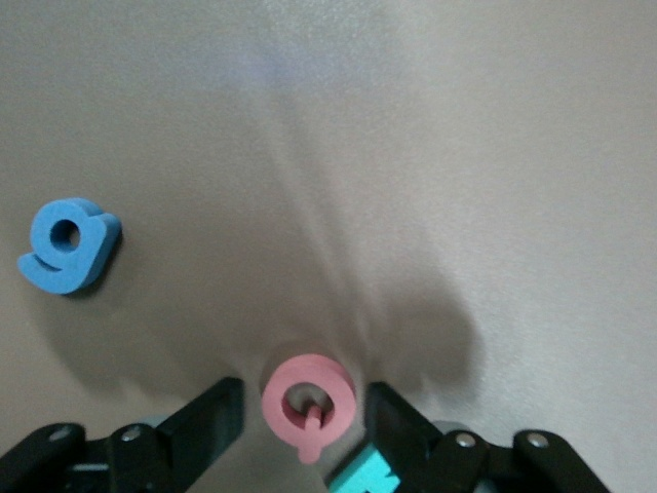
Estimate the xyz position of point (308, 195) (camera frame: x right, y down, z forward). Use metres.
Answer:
(-0.008, -0.018, 0.130)

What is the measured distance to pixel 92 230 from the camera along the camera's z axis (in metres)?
0.128

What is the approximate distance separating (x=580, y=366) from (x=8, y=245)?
20.4cm

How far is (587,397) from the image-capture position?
13.8 centimetres

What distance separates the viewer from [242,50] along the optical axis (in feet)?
0.405

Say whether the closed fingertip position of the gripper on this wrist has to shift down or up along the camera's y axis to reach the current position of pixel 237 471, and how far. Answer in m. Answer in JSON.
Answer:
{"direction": "down", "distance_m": 0.022}

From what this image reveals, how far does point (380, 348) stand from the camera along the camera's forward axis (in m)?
0.139

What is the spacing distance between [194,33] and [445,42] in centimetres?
7.7

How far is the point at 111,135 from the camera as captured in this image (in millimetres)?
130

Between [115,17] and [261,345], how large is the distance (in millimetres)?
116

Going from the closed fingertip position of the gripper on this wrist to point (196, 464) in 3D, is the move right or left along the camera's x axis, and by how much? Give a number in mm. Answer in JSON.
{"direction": "left", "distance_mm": 21}

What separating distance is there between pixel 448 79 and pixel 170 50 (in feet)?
0.286

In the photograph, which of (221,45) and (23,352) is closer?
(221,45)

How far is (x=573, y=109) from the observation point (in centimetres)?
12.2

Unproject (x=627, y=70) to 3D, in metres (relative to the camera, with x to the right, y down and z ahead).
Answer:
(0.089, -0.054, 0.119)

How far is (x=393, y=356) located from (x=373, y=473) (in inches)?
1.70

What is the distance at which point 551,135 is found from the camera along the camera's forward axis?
12.3 cm

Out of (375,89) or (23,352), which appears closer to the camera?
(375,89)

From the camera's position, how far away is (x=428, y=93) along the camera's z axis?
0.403 ft

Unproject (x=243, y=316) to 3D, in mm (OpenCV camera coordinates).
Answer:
(-31, 23, 139)

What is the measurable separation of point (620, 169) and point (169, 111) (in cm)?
14.5

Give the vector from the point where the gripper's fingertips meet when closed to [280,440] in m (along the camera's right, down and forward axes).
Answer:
(-0.009, 0.008, -0.017)

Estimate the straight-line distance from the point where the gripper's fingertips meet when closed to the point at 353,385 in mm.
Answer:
34

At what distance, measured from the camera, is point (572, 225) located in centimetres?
12.8
